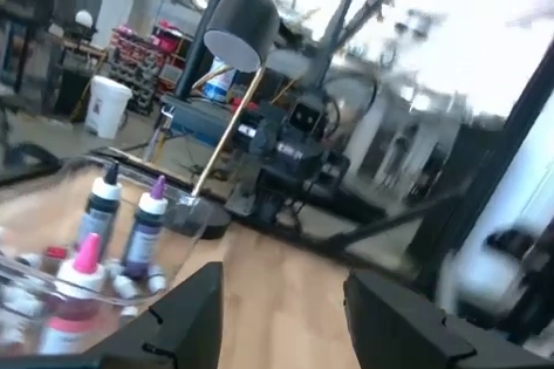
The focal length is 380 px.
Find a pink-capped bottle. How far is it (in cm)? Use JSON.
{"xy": [72, 323], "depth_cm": 25.2}
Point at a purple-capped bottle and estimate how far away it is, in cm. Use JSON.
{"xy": [152, 203], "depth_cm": 41.5}
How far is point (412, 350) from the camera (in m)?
0.07
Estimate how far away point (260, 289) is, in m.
0.41
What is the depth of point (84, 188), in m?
0.45
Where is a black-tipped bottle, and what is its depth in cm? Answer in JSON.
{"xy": [103, 203], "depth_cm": 38.1}
